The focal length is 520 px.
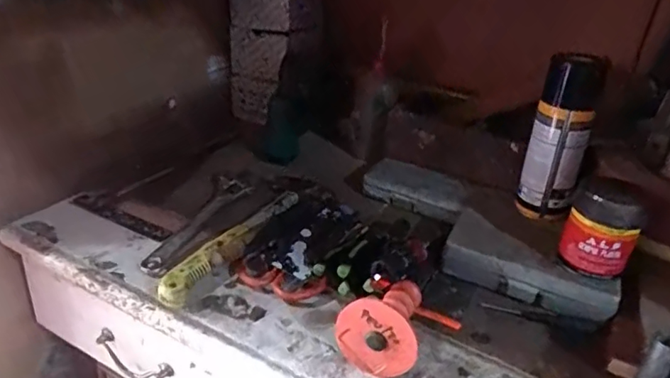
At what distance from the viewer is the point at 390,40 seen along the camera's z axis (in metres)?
0.800

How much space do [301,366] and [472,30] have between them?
57.4 centimetres

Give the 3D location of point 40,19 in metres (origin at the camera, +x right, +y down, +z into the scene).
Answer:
(-0.312, -0.179, 0.554)

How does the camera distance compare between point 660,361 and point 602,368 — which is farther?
point 602,368

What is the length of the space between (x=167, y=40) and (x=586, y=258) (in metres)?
0.656

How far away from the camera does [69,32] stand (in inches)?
23.61

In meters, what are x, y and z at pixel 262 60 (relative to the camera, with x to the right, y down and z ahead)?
(-0.126, -0.222, 0.907)

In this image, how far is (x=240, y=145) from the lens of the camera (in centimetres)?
90.8

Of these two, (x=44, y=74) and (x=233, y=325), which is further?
(x=44, y=74)

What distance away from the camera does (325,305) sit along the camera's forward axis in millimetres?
564

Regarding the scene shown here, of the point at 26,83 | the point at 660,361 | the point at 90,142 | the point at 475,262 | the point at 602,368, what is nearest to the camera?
the point at 660,361

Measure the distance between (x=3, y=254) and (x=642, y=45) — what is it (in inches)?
36.27

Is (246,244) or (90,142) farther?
(90,142)

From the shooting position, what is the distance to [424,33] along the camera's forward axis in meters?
0.807

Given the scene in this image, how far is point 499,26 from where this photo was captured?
0.806 m

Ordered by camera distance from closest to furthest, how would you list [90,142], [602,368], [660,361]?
[660,361]
[602,368]
[90,142]

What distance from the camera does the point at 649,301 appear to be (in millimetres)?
543

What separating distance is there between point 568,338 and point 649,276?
4.47 inches

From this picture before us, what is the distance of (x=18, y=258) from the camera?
70.2 cm

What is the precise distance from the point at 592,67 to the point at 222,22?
58.4cm

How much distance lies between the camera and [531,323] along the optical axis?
0.554 metres

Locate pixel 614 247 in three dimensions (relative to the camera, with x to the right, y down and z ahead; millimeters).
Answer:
(288, 60, 539)

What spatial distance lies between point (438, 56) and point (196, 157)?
1.387ft
